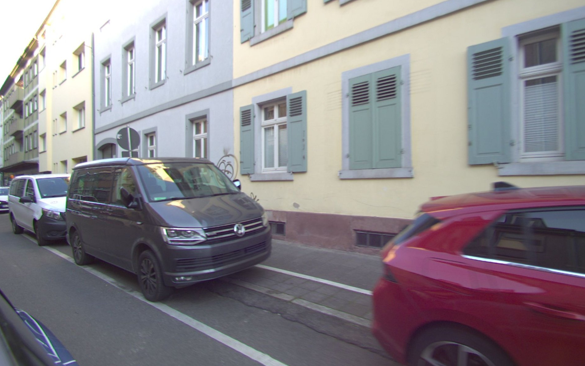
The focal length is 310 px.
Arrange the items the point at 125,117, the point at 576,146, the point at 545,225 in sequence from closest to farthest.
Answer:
the point at 545,225 → the point at 576,146 → the point at 125,117

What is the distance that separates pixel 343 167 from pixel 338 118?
0.98m

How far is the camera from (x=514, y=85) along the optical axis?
446 cm

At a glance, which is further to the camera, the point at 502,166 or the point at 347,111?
the point at 347,111

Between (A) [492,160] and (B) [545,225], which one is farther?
(A) [492,160]

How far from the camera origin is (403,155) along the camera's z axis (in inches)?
215

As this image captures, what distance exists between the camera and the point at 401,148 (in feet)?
17.9

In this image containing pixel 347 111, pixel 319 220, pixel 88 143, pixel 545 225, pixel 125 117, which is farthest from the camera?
pixel 88 143

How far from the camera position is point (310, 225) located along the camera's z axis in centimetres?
671

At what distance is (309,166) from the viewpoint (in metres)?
6.79

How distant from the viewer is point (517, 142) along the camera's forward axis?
4.39 meters

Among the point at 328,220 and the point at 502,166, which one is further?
the point at 328,220

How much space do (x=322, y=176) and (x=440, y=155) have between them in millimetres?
2357

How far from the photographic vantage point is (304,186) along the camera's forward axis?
271 inches

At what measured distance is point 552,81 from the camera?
4397 mm

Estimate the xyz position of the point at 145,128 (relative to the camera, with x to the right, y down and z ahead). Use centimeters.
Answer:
(-572, -206, 1191)

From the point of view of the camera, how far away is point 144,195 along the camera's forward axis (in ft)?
13.4

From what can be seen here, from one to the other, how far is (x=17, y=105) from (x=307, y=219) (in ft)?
120

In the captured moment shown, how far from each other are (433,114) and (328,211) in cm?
266

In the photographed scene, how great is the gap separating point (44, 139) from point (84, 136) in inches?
369

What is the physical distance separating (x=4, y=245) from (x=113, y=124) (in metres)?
7.39

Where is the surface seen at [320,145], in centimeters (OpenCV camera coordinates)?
(59, -79, 662)

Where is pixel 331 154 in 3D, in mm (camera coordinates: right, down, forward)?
(814, -574, 6381)
